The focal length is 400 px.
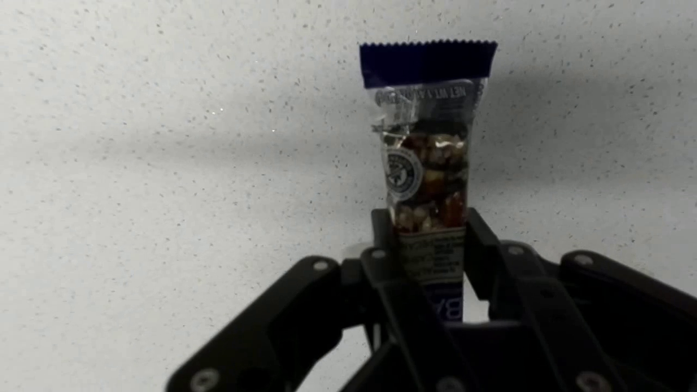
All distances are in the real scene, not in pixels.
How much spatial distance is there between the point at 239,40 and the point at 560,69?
9.19 inches

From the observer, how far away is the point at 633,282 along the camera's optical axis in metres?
0.11

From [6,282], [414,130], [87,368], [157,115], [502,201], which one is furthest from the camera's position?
[87,368]

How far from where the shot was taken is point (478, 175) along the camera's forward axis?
0.33 meters

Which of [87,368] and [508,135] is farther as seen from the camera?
[87,368]

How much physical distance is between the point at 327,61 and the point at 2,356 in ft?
1.55

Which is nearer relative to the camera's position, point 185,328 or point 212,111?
point 212,111

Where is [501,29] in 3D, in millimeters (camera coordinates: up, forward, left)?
(114, 279, -105)

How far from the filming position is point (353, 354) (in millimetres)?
430

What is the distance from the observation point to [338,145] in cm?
31.9

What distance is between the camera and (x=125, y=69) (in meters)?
0.29

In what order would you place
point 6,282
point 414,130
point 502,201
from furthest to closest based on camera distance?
point 6,282 → point 502,201 → point 414,130

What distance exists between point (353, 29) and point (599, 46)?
176 millimetres

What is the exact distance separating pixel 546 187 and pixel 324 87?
0.20 m

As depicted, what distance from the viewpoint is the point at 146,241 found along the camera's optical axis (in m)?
0.36

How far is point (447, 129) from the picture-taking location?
0.448 ft

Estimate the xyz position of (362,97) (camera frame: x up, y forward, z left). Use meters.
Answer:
(0.071, 0.300, -0.008)

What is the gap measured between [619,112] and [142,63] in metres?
0.36

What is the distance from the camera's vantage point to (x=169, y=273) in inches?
14.87

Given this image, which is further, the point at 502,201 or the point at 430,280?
the point at 502,201

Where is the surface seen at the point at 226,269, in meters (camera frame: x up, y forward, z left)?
(-0.074, 0.376, 0.119)

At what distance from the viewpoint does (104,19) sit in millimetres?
274
